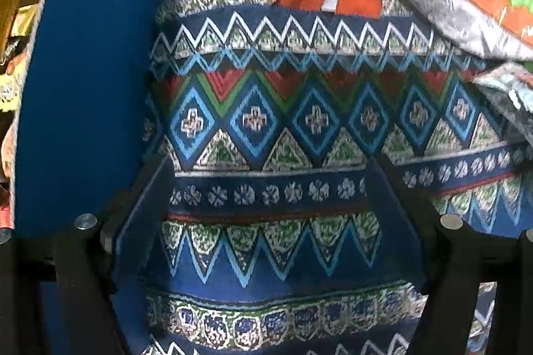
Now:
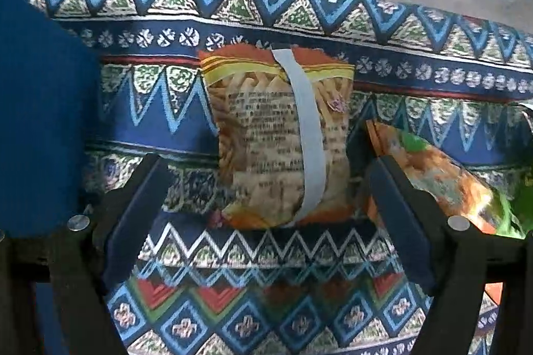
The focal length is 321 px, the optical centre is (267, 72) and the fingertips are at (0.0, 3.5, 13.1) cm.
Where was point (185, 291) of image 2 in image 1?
[253, 74]
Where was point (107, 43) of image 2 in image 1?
out of view
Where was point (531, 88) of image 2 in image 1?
out of view
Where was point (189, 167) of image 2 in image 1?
out of view
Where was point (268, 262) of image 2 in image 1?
[323, 47]
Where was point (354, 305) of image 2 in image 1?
[414, 100]
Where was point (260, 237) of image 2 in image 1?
[312, 24]
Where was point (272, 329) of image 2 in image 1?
[342, 124]
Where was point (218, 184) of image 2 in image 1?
out of view
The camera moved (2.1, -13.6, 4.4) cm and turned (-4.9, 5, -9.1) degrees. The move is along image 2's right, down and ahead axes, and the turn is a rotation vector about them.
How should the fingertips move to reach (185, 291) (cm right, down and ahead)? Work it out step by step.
In image 1: (253, 74)
Lens distortion: too large to triangulate
Estimated depth ~ 14.0 cm
Right of the camera ~ -4.4 cm
Down from the camera ~ 11.9 cm
Offset = (right, down, depth) - fingertips = (-4.4, 11.9, 14.0) - (0.0, 3.5, 13.1) = (-4.4, 8.4, 0.9) cm
Between the fingers? no
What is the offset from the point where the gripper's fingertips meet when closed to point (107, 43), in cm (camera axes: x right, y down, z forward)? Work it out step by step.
In image 1: out of view, so can't triangulate
Estimated depth ~ 17.7 cm
Right of the camera ~ -9.8 cm
Down from the camera ~ -1.7 cm
Offset = (right, down, depth) - fingertips = (-9.8, -1.7, 17.7) - (0.0, 3.5, 13.1) = (-9.8, -5.2, 4.6) cm
Between the fingers? no
